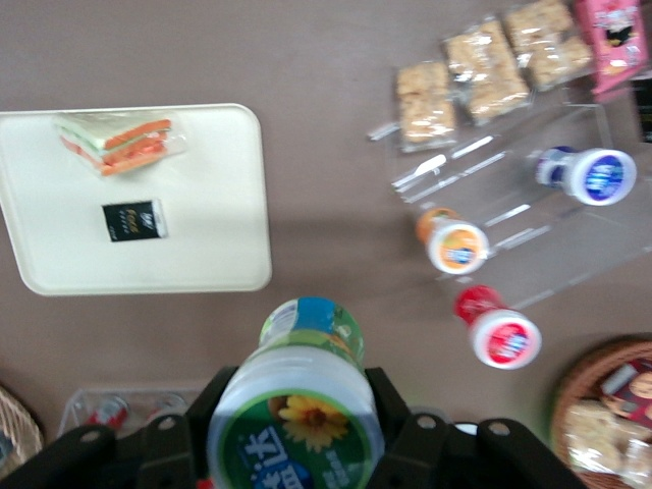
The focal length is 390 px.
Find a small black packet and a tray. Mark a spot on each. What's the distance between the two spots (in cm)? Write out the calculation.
Small black packet: at (132, 221), depth ≈ 54.2 cm
Tray: at (209, 187), depth ≈ 55.4 cm
Gap across the image ≈ 11.4 cm
Depth gap = 55.4 - 54.2 = 1.2 cm
Straight-line distance = √(gap across the image² + depth gap²) = √(11.4² + 1.2²) = 11.5 cm
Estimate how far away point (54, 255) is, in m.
0.59
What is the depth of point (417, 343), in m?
0.62
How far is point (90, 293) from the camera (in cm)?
60.6
